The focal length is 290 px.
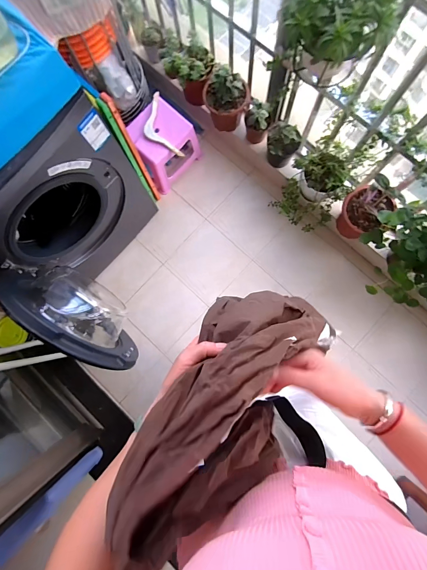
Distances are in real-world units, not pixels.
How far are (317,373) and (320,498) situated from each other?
0.407 feet

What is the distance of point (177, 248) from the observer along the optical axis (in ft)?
4.539

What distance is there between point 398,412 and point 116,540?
30.7cm

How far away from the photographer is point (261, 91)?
45.45 inches

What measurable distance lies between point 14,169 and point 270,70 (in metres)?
0.904

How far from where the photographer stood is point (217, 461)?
12.18 inches

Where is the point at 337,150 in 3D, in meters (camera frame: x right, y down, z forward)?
(0.473, -0.512, 1.103)

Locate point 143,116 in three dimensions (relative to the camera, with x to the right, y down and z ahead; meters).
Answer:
(-0.294, -0.712, 1.225)

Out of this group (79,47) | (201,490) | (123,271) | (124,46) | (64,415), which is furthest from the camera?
(123,271)

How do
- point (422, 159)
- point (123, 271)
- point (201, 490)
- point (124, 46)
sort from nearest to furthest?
point (201, 490) < point (422, 159) < point (124, 46) < point (123, 271)

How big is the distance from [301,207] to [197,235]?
19.17 inches

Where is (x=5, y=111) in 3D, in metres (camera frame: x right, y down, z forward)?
(-0.440, -0.366, 0.612)

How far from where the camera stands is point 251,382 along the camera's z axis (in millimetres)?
315

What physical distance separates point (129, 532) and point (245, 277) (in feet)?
3.691

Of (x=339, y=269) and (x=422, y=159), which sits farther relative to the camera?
(x=339, y=269)

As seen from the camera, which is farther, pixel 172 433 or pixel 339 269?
pixel 339 269

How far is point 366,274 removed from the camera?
4.218ft

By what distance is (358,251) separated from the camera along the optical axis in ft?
4.132

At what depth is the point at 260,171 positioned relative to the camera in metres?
1.356

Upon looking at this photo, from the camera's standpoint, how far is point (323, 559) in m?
0.202

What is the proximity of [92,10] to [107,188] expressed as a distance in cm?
49.9

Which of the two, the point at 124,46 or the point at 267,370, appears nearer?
the point at 267,370

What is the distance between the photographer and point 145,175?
116.3cm
